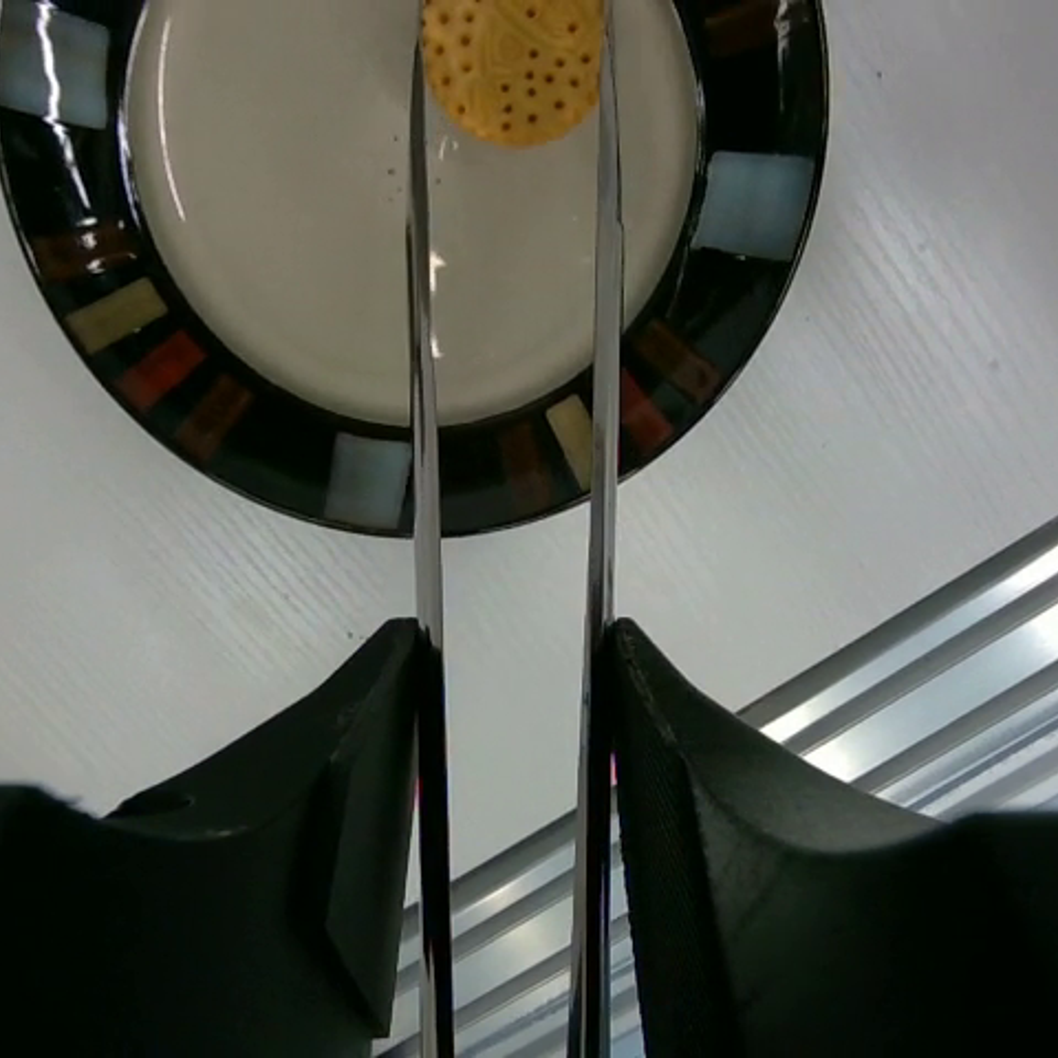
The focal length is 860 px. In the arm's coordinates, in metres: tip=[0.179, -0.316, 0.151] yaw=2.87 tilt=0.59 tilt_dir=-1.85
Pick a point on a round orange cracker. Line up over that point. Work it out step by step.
Round orange cracker: pixel (510, 65)
Going straight down, the gripper lands at: (513, 488)
Gap right in the picture: about 0.000 m
Gap up in the picture: about 0.110 m
Picture right, in the arm's axes = (cos(yaw), sin(yaw)) = (cos(2.87), sin(2.87)) = (-0.963, 0.268)
Picture up, in the arm's axes = (-sin(yaw), cos(yaw)) = (-0.268, -0.963)
Move = gap right * picture right + gap up * picture up = 0.000 * (-0.963, 0.268) + 0.110 * (-0.268, -0.963) = (-0.029, -0.106) m
Target = tip + move = (0.179, -0.316) + (-0.029, -0.106) = (0.150, -0.422) m
Distance to move = sqrt((-0.029)^2 + (-0.106)^2) = 0.110 m
Lined up to begin with (within 0.02 m)? 0.110 >= 0.02, so no
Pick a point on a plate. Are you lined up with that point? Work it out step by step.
Plate: pixel (201, 155)
Going straight down, the gripper lands at: (513, 488)
Gap right in the picture: about -0.088 m
Gap up in the picture: about 0.097 m
Picture right, in the arm's axes = (cos(yaw), sin(yaw)) = (cos(2.87), sin(2.87)) = (-0.963, 0.268)
Picture up, in the arm's axes = (-sin(yaw), cos(yaw)) = (-0.268, -0.963)
Move = gap right * picture right + gap up * picture up = -0.088 * (-0.963, 0.268) + 0.097 * (-0.268, -0.963) = (0.059, -0.117) m
Target = tip + move = (0.179, -0.316) + (0.059, -0.117) = (0.238, -0.433) m
Distance to move = sqrt(0.059^2 + (-0.117)^2) = 0.131 m
Lined up (within 0.02 m)? 0.131 >= 0.02, so no
